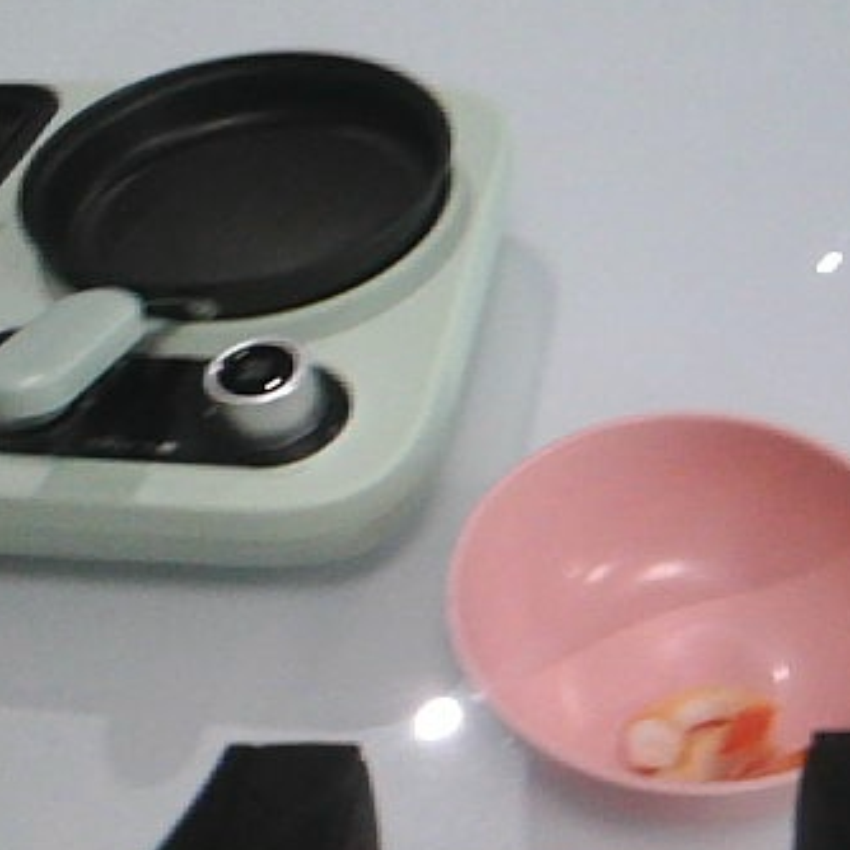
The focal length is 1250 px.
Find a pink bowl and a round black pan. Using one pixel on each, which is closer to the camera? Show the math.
Pink bowl: at (668, 556), depth ≈ 38.7 cm
Round black pan: at (253, 184), depth ≈ 49.7 cm
Comparison: 38.7 < 49.7
Answer: pink bowl
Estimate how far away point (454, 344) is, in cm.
42.4
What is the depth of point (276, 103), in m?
0.527
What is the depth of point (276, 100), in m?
0.527
